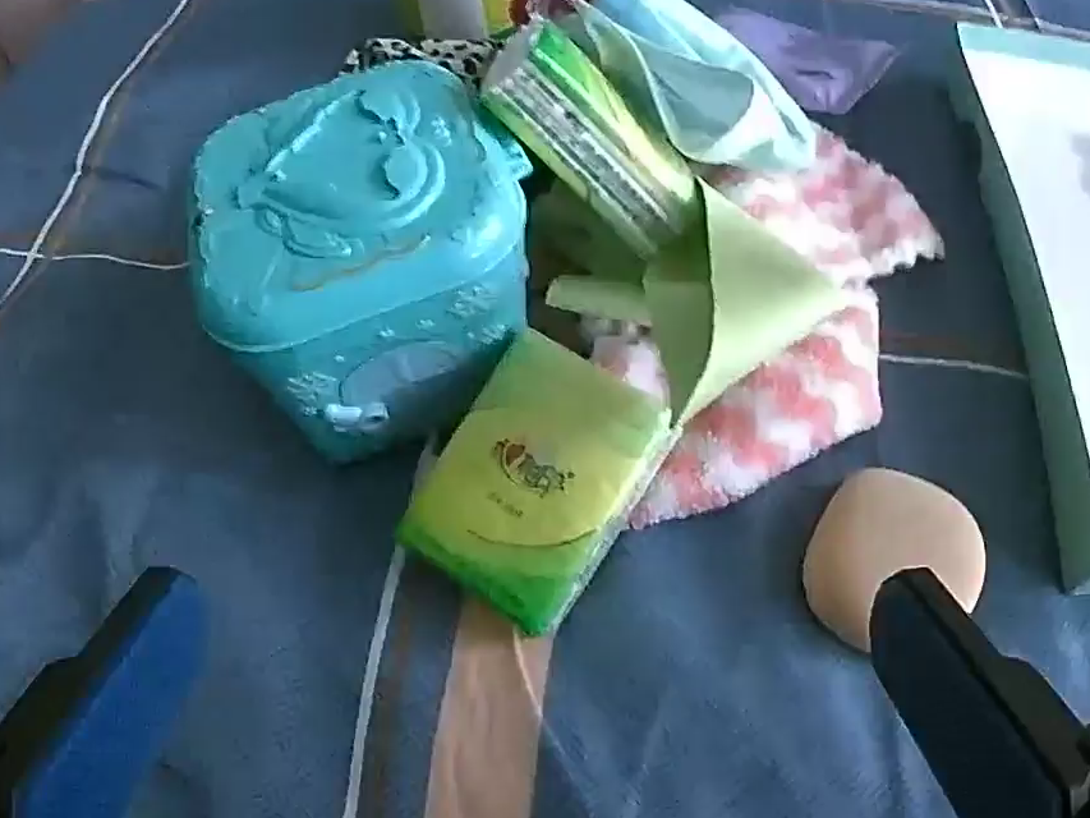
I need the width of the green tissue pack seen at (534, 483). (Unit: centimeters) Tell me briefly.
I'd put it at 4.7 cm.
